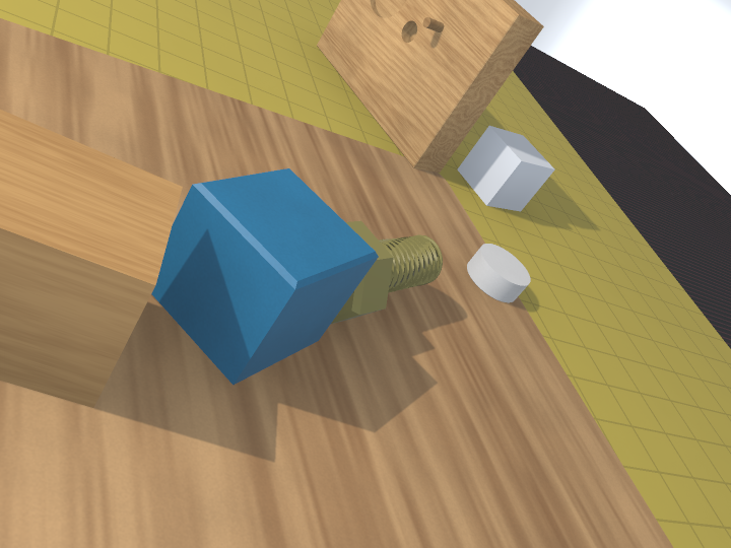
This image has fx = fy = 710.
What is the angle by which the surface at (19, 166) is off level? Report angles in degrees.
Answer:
about 0°
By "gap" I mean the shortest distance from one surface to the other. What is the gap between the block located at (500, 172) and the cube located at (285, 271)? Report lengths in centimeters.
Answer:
about 19.6 cm
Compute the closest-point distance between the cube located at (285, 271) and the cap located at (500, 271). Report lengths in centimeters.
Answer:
about 11.3 cm
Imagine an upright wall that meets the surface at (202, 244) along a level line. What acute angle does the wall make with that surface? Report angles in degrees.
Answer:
about 0°
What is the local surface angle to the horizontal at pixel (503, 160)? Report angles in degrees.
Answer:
about 90°
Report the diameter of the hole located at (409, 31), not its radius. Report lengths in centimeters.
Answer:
about 1.2 cm
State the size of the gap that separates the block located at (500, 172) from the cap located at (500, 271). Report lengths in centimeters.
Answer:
about 6.6 cm
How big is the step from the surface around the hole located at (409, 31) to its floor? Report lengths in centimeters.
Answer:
about 0.7 cm
